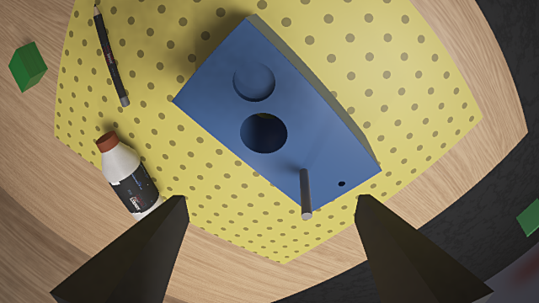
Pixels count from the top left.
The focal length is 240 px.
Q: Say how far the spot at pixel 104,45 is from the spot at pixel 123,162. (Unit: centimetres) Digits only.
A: 13.9
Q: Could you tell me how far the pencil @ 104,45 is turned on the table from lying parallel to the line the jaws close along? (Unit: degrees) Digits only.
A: 83
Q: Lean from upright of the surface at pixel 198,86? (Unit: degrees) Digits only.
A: 90
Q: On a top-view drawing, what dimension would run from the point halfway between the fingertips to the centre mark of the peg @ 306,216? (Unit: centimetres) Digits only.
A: 4.9
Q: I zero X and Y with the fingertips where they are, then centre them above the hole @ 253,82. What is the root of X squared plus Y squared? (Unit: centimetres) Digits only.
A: 4.2
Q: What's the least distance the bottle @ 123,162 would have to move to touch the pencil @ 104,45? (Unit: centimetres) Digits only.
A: 3.4
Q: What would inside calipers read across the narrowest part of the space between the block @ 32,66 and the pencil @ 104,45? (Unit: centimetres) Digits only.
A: 12.7
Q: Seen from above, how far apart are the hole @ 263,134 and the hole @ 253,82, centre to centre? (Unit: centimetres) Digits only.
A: 4.4
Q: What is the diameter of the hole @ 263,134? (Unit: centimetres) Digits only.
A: 3.8
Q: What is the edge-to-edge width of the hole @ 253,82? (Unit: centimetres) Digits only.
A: 3.1
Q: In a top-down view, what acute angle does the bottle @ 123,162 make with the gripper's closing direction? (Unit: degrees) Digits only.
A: 80
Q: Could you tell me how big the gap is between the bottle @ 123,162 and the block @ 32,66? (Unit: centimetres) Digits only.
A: 13.7
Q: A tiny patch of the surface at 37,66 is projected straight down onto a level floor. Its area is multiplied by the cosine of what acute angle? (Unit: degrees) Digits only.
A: 90
